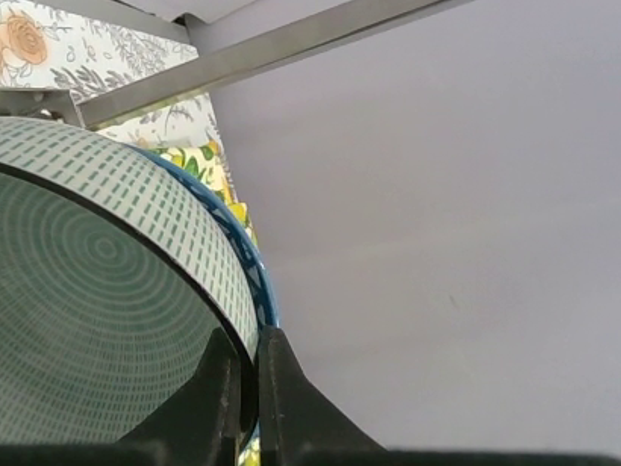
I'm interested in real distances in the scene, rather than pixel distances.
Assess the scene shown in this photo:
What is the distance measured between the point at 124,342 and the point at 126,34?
1.002 ft

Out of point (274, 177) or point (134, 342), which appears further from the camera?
point (274, 177)

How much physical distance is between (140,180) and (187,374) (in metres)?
0.07

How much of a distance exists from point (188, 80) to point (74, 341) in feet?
0.31

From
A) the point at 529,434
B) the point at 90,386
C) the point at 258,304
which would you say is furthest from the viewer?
the point at 529,434

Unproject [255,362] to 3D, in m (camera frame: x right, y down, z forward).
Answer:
(-0.011, 0.026, 0.117)

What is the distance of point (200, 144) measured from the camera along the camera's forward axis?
0.48 m

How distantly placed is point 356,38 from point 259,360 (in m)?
0.12

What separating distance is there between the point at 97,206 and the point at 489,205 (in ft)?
1.47

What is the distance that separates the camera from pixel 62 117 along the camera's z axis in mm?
208

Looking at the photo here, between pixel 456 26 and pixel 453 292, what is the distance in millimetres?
219

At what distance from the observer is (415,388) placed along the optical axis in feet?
1.79

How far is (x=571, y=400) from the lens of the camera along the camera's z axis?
0.51 metres

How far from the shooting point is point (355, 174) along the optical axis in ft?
1.75

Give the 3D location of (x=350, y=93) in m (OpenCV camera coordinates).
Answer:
(0.034, -0.120, 0.526)

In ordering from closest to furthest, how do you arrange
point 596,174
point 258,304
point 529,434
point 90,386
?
point 258,304, point 90,386, point 596,174, point 529,434

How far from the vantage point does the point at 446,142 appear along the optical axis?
1.673 feet

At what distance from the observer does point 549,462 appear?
34 mm

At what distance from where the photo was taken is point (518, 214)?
0.50 metres

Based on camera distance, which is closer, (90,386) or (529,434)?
(90,386)

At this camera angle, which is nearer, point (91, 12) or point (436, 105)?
point (91, 12)

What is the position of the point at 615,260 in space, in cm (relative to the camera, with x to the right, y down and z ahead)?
(23.9, 2.3, 48.8)

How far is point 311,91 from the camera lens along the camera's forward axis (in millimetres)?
534
